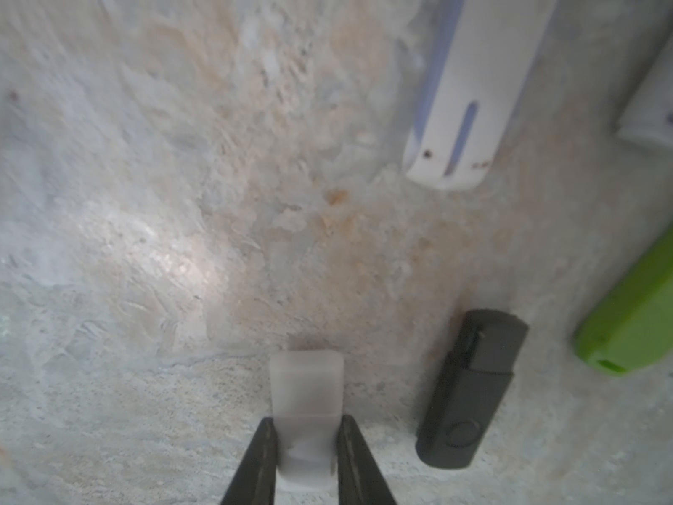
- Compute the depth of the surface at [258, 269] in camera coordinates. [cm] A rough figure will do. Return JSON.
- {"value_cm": 8}
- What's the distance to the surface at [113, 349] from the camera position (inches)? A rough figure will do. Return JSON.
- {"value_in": 3}
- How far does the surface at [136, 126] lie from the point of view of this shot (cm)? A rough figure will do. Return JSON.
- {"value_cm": 6}
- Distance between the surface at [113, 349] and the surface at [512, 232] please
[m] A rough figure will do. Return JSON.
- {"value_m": 0.12}
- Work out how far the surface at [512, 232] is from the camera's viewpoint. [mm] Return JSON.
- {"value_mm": 81}
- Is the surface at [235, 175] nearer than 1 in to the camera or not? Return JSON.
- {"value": false}
